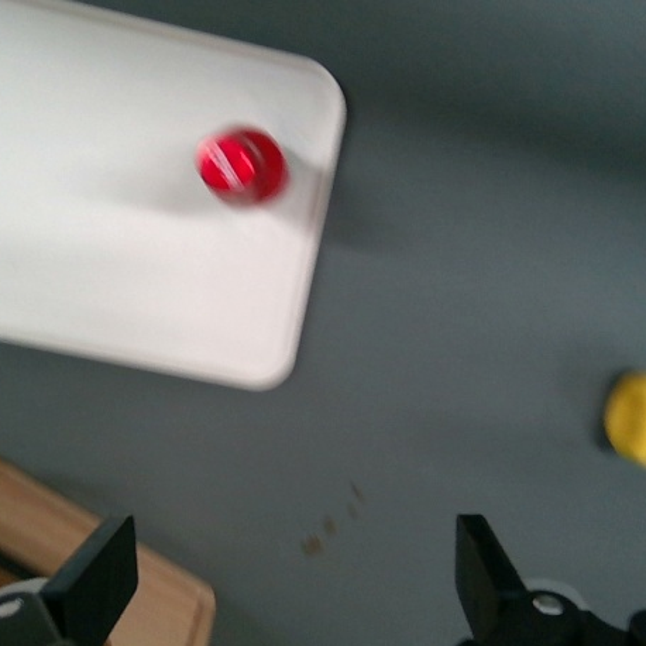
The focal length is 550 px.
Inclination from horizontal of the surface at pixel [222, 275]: 1°
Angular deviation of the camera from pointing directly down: 14°
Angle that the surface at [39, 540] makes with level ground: 87°
